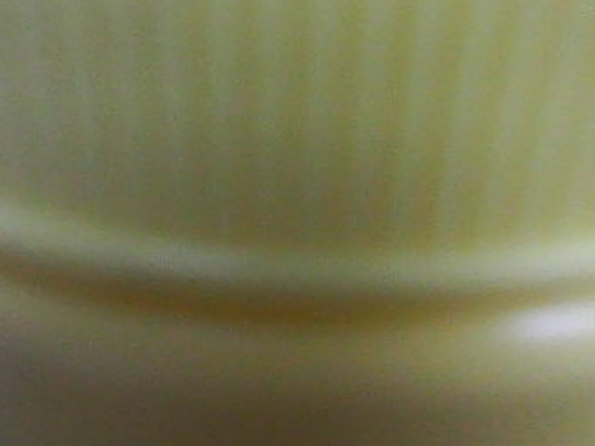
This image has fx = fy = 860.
What's the camera's distance to the point at [215, 4] (cm)? Answer: Estimated at 6 cm.
Along the viewing direction, how far away is the point at [355, 137] (cm)? Answer: About 7 cm from the camera.
distance from camera to the point at [365, 374] (cm)? Answer: Roughly 5 cm.
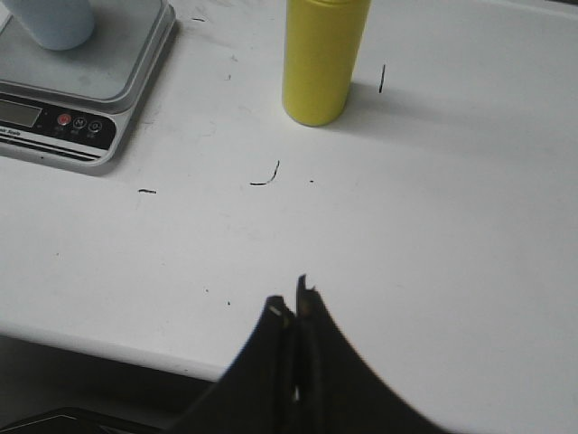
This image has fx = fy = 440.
What's the camera's distance to the point at [358, 398] (cm)? Answer: Estimated at 7 cm.
Along the viewing direction, how far away is the point at [38, 107] (cm)? Answer: About 40 cm from the camera.
distance from camera to the point at [336, 397] (cm)? Answer: Roughly 7 cm.
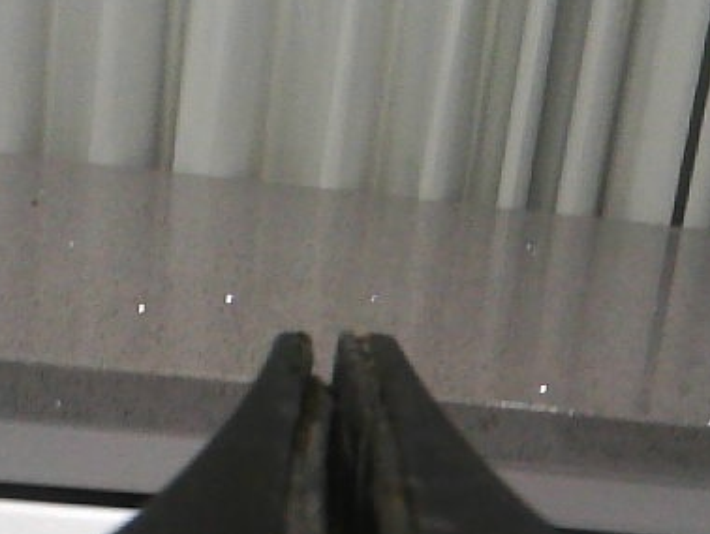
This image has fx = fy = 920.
What's the camera's distance to the point at [81, 109] (cm)? Answer: Estimated at 118 cm.
Along the viewing direction, how far away is the point at [556, 68] (cm)? Answer: About 121 cm from the camera.
distance from camera to the point at [663, 98] (cm)? Answer: Roughly 121 cm.
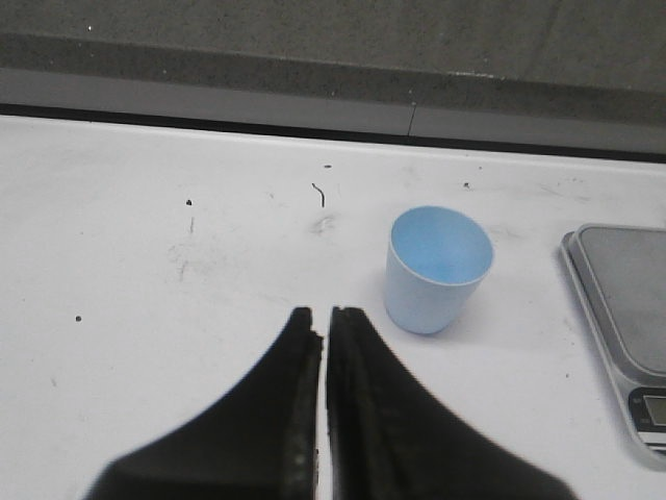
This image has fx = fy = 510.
What's the camera's distance to the point at [402, 441] (cm)? Answer: Estimated at 7 cm.
Along the viewing direction, how far away is the point at [453, 108] (cm)? Answer: About 54 cm from the camera.
distance from camera to the point at [229, 168] (cm)? Answer: Roughly 52 cm.
